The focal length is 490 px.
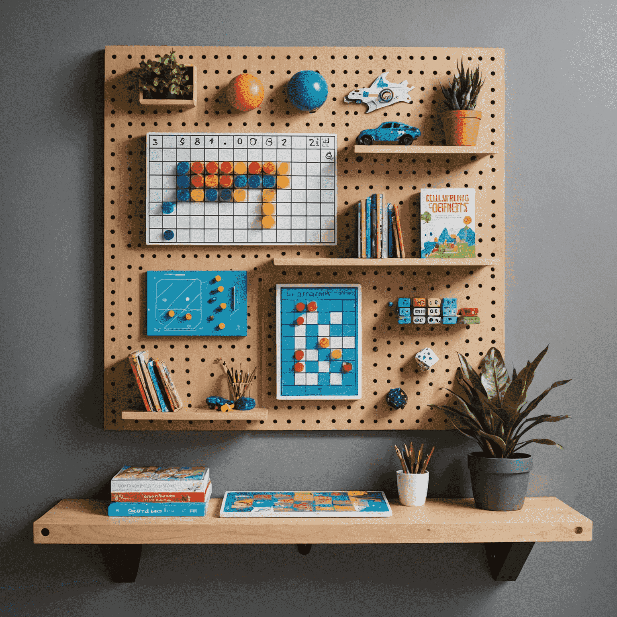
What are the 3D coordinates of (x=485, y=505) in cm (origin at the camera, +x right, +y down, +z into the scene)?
(57, 64, 159)

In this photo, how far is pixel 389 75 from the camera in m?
1.73

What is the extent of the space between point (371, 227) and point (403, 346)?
1.44 feet

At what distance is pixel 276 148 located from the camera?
67.8 inches

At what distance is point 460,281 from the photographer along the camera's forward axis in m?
1.75

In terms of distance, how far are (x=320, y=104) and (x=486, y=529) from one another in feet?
4.80

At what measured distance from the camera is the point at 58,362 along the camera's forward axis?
5.74ft

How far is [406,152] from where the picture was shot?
1593 millimetres

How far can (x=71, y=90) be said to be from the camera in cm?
174

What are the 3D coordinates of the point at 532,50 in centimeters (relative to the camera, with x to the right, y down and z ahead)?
(80, -93, 177)

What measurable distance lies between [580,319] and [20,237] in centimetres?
203

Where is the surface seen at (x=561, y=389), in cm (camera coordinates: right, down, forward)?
(91, 29, 178)

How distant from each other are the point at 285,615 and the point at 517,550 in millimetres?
833

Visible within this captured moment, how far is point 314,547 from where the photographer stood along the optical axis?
175 centimetres

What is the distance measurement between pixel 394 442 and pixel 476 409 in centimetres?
32

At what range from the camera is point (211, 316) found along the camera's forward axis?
5.65 ft

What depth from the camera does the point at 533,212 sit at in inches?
70.1

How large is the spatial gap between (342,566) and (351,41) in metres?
1.87
